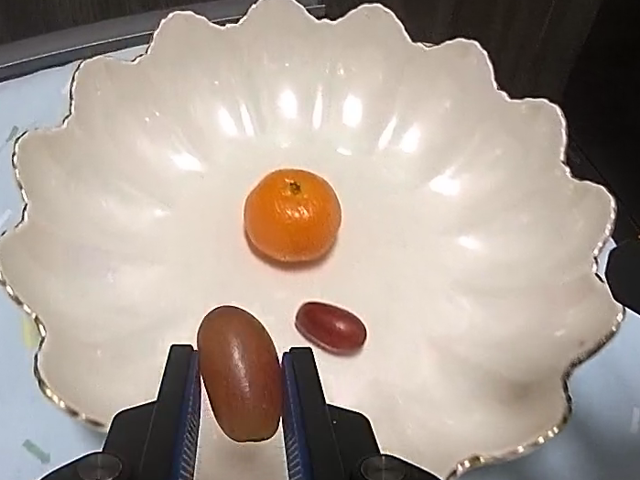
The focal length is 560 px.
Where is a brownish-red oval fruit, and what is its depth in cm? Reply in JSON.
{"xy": [233, 343], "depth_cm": 11.7}
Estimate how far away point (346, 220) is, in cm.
30.1
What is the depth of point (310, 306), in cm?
25.1
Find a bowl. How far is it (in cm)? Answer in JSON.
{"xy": [467, 245], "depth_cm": 28.7}
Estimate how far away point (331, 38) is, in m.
0.32
